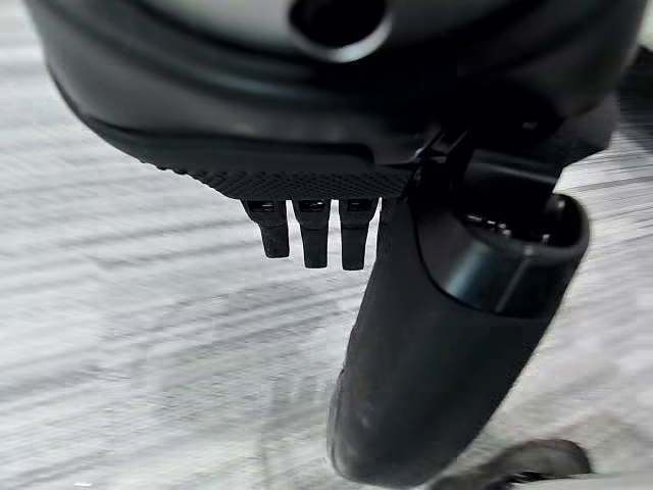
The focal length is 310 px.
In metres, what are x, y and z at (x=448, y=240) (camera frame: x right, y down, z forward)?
(0.021, -0.003, 0.059)

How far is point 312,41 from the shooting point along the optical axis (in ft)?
0.146

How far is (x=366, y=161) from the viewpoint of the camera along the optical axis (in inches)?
2.46

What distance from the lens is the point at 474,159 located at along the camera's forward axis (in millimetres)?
55

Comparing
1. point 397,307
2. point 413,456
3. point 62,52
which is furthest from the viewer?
point 413,456

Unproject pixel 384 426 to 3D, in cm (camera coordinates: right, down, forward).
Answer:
(1.2, 4.9, 9.0)

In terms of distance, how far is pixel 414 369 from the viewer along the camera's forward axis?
74mm

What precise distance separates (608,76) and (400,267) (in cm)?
4.7

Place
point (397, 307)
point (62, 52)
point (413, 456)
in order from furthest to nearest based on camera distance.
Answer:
1. point (413, 456)
2. point (397, 307)
3. point (62, 52)

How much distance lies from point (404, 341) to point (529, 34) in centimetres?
6.0

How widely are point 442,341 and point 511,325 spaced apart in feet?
0.046

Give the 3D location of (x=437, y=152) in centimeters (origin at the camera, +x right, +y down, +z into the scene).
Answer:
(1.9, -2.0, 6.0)

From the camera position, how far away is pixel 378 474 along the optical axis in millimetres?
105

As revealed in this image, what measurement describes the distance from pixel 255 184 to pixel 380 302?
0.042 metres

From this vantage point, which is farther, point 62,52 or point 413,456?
point 413,456

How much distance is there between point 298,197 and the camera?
0.274 ft

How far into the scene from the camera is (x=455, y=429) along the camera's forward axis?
0.084 m

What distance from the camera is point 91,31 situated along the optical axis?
0.044 m

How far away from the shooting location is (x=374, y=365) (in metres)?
0.082

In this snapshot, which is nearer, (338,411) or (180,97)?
(180,97)

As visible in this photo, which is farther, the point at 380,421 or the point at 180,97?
the point at 380,421
